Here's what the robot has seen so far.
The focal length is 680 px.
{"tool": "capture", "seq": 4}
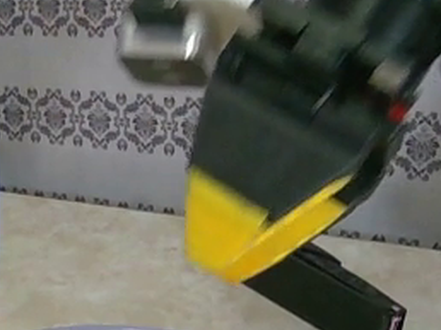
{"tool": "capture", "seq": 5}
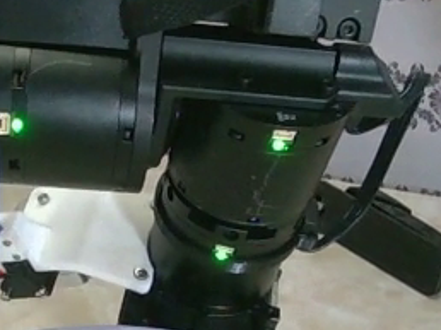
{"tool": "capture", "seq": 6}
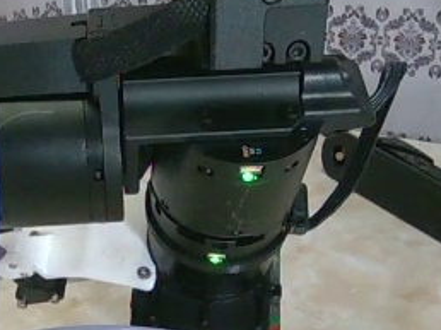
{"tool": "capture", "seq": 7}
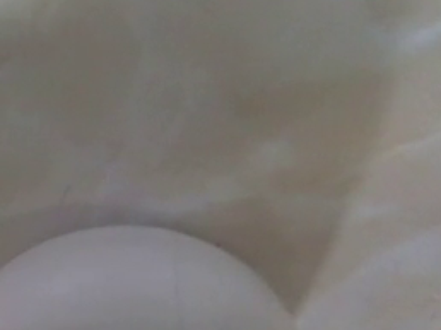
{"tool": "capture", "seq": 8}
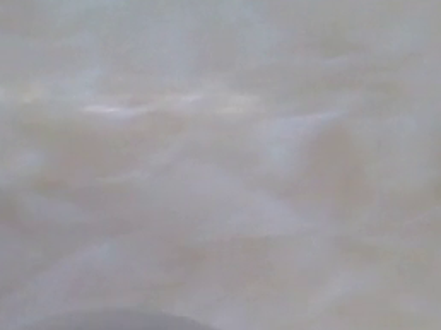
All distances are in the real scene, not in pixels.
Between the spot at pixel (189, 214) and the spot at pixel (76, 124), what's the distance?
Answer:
34 mm
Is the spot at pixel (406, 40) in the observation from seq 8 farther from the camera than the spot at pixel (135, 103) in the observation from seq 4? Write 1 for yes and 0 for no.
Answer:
0
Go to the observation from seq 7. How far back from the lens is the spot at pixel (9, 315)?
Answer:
79 mm
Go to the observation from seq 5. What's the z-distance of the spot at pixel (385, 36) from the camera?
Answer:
740 mm
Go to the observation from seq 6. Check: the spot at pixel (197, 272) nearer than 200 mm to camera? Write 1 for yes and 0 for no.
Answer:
0
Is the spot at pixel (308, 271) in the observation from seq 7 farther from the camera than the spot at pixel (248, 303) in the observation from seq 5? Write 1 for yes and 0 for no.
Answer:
0
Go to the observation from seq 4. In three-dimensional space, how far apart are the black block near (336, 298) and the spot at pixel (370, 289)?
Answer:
27 mm
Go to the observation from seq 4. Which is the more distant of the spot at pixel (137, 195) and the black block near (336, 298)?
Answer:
the spot at pixel (137, 195)
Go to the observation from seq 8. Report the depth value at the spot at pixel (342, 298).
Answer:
179 mm
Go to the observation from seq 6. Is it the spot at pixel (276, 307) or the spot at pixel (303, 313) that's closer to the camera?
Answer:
the spot at pixel (276, 307)
